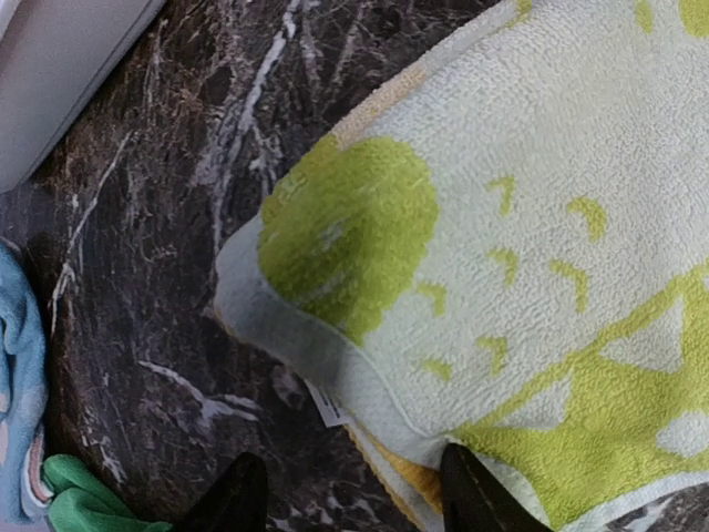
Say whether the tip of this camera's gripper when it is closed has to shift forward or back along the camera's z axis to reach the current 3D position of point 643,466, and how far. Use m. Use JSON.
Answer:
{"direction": "back", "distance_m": 0.018}

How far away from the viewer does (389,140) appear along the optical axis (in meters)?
0.09

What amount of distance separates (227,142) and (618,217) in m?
0.12

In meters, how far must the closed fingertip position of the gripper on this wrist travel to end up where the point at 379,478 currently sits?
0.02

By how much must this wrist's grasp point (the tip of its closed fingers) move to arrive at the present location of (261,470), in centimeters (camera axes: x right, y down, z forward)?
(-2.3, -0.3, -0.7)

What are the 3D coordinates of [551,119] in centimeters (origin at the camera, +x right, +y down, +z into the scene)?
(5.2, -3.8, 8.2)

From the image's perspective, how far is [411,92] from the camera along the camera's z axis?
9.1 centimetres

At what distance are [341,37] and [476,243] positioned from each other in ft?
0.25

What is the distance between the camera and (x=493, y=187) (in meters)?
0.09

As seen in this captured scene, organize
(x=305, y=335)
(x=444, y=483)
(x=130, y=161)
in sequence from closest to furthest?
(x=444, y=483)
(x=305, y=335)
(x=130, y=161)

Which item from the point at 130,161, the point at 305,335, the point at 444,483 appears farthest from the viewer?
the point at 130,161

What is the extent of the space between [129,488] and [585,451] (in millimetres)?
234

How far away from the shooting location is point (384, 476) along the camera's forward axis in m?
0.11

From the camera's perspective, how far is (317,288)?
0.10 meters

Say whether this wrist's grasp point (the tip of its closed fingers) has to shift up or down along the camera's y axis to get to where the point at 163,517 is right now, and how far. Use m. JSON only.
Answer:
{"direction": "down", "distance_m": 0.087}

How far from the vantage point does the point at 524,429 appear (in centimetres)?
8.8

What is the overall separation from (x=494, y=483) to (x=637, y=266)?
0.06 m

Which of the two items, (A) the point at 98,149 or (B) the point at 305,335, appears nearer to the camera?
(B) the point at 305,335

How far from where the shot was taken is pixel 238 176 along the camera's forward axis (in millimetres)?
124

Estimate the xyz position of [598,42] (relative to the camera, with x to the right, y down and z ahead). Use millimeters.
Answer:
(68, -60, 74)

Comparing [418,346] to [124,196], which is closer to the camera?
[418,346]

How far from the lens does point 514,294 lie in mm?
89

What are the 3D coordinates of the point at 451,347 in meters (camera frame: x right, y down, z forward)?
(0.027, 0.021, 0.094)

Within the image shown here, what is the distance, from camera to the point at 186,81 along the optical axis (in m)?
0.13

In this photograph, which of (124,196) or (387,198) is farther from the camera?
(124,196)

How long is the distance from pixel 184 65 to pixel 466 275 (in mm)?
137

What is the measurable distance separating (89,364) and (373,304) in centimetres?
17.8
